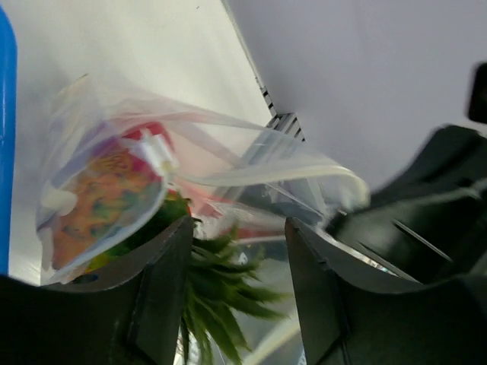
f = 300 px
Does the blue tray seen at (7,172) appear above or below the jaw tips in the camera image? Above.
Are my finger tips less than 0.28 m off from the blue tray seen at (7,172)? Yes.
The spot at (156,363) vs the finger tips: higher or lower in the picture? Lower.
